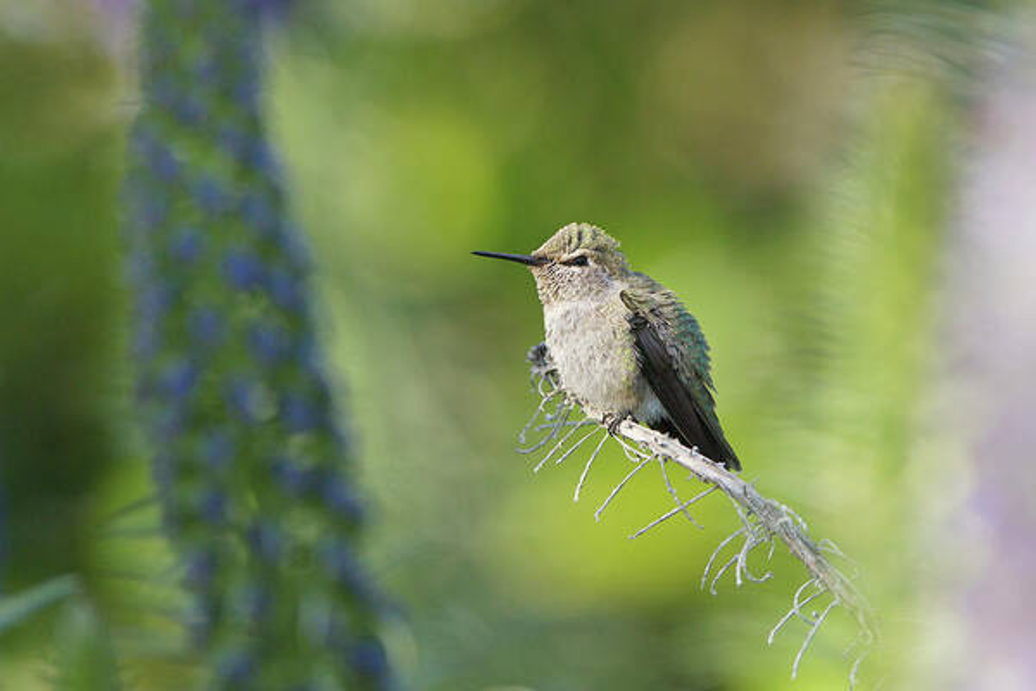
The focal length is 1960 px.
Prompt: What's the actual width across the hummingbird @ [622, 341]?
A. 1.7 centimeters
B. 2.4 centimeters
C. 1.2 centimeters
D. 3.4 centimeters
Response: D

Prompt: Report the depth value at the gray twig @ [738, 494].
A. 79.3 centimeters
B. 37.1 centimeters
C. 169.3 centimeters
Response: B

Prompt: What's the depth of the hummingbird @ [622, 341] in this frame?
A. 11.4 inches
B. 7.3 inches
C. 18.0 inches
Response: C

